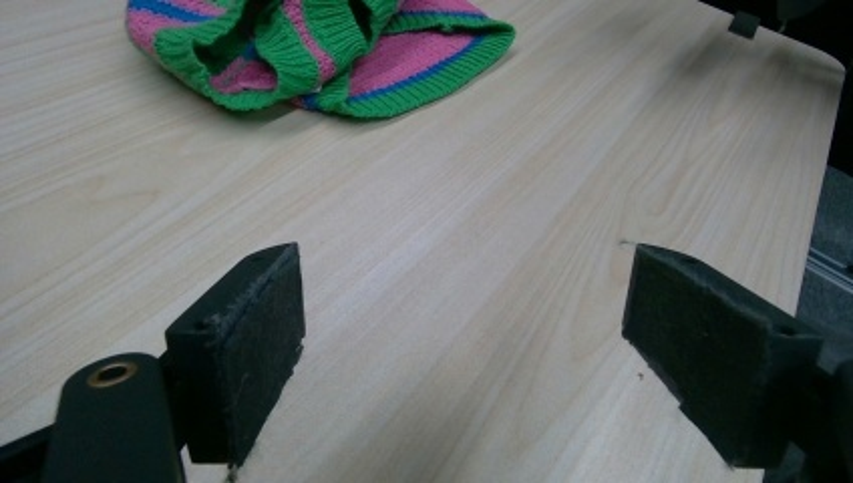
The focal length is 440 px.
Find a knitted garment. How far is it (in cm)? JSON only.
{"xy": [359, 51], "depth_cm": 22.4}
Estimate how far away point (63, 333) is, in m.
0.139
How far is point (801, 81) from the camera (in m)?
0.325
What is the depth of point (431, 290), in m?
0.169
